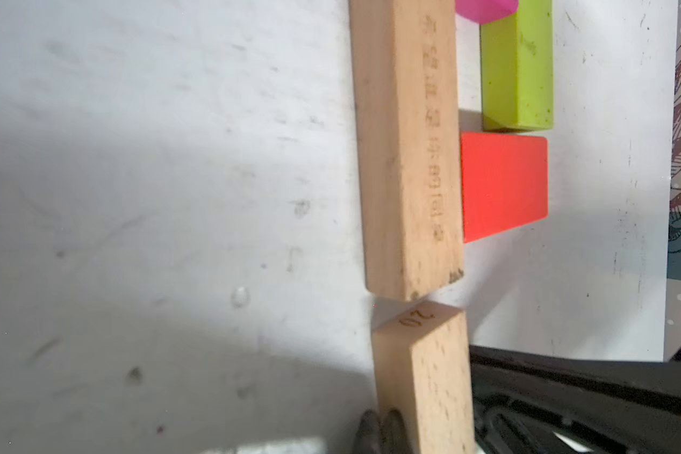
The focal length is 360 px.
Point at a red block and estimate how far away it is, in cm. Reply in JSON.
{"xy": [503, 159], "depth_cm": 11.6}
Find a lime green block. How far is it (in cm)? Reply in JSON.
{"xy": [514, 38], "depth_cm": 12.1}
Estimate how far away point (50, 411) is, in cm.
5.3
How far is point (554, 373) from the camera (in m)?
0.11
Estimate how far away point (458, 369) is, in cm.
10.1
